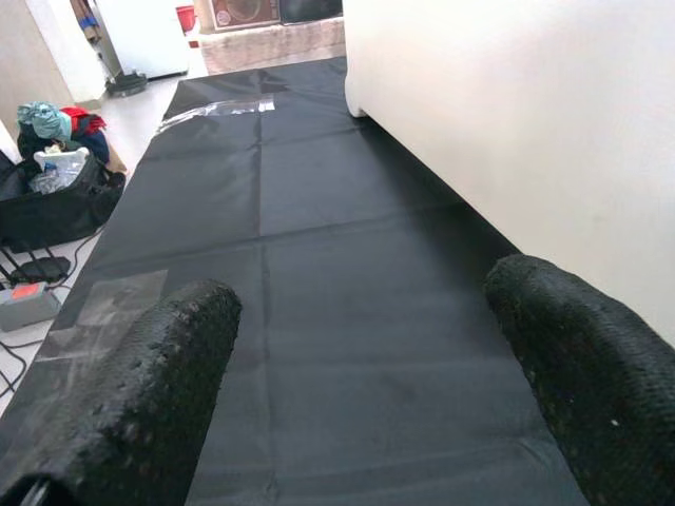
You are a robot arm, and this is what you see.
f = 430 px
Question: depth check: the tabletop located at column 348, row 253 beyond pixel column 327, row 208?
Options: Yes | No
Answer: No

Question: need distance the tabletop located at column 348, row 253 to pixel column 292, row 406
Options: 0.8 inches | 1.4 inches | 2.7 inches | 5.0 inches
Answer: 5.0 inches

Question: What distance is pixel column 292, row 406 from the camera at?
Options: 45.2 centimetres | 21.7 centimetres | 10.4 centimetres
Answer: 21.7 centimetres

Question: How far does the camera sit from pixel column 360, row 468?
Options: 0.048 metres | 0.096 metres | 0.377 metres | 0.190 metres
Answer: 0.190 metres

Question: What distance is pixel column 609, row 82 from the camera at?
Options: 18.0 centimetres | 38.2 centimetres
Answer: 18.0 centimetres

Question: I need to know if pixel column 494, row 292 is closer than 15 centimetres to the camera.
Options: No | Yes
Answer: Yes

